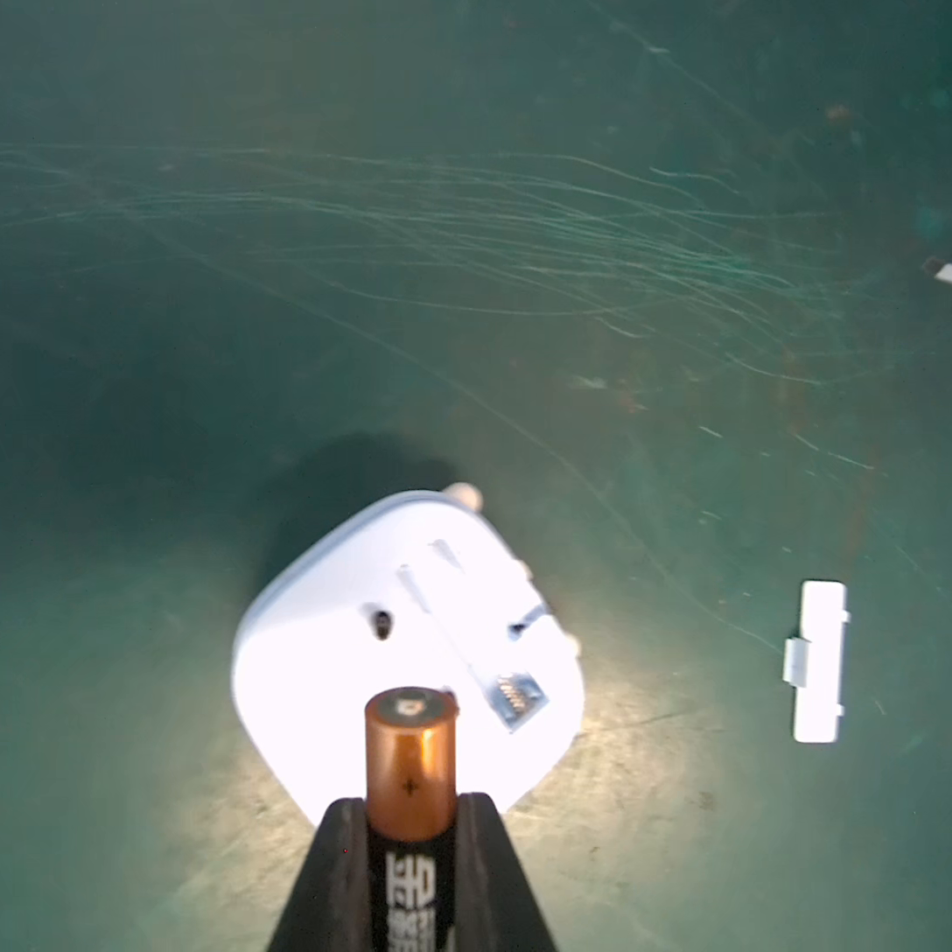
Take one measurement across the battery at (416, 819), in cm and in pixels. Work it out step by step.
Actual size ≈ 1.3 cm
Opposite edges: (367, 819), (455, 819)
Size in pixels = 455 - 367 = 88 px
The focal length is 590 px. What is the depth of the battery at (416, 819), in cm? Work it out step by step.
Depth = focal length · actual size / size in pixels = 590 · 1.3 / 88 = 8.7 cm
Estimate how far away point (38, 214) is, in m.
0.19
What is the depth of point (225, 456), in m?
0.20
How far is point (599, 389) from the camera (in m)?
0.21
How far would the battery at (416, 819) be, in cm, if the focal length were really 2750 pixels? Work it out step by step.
Depth = focal length · actual size / size in pixels = 2750 · 1.3 / 88 = 40.6 cm
